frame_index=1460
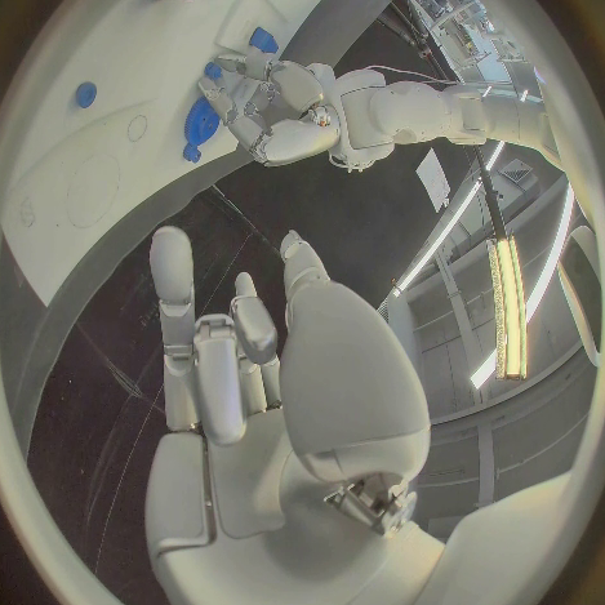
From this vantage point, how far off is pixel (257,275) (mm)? Around 885mm
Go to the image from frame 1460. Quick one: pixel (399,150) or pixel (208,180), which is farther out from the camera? Pixel (399,150)
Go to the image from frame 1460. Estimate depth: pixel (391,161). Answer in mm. Around 834mm
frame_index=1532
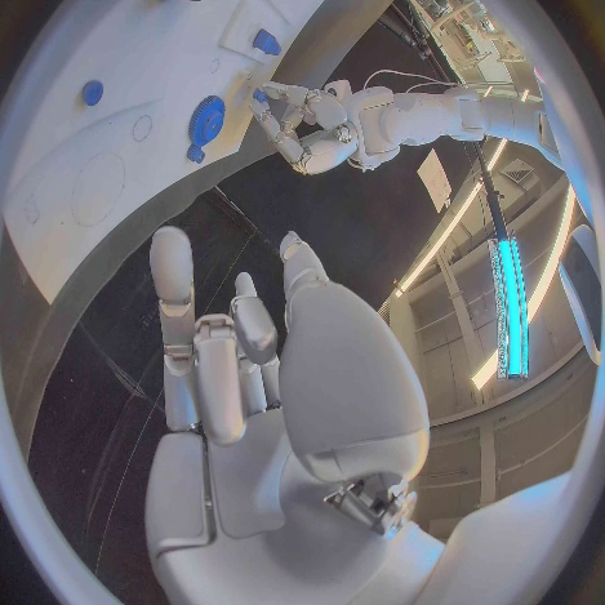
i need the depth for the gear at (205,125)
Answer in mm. Around 157mm
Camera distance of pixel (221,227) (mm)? Around 797mm
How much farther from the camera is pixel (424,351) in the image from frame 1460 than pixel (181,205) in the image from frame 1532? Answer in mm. 2281mm
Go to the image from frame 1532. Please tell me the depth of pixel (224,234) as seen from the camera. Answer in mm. Around 805mm
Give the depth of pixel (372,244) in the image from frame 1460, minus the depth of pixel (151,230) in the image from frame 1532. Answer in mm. 814mm
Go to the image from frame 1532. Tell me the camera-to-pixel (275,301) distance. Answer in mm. Around 914mm
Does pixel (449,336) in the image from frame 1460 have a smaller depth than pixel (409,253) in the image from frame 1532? No
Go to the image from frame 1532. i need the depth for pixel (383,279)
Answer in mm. Around 1104mm
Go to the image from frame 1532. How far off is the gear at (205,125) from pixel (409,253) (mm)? Around 1238mm
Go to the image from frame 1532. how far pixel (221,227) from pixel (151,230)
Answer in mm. Around 653mm
